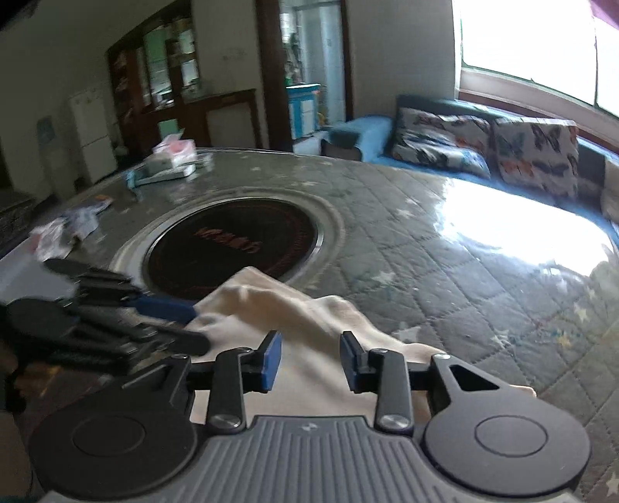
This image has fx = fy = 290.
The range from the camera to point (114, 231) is 415 mm.
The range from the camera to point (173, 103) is 2502 mm.
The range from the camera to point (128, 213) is 467 mm.
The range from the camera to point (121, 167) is 3510 mm.
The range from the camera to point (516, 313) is 220 mm.
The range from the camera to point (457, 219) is 357 mm.
